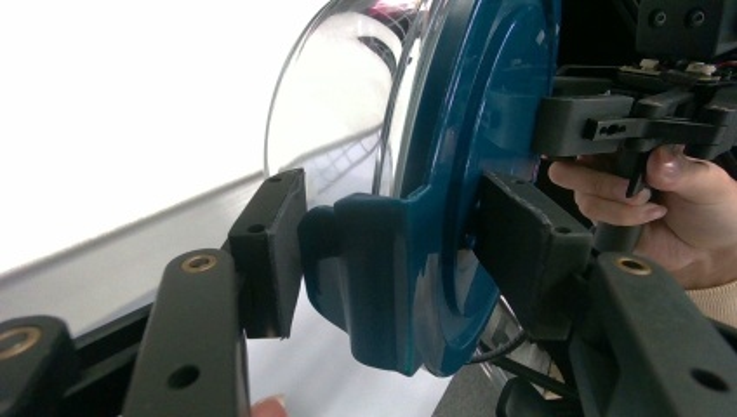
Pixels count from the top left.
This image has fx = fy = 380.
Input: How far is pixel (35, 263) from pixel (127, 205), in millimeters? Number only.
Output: 74
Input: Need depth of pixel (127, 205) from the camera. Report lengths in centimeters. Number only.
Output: 31.6
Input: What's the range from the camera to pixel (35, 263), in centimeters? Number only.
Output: 26.1
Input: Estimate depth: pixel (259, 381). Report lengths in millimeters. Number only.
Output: 339
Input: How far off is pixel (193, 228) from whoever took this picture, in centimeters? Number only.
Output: 34.4
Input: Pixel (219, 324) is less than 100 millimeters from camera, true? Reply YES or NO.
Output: YES
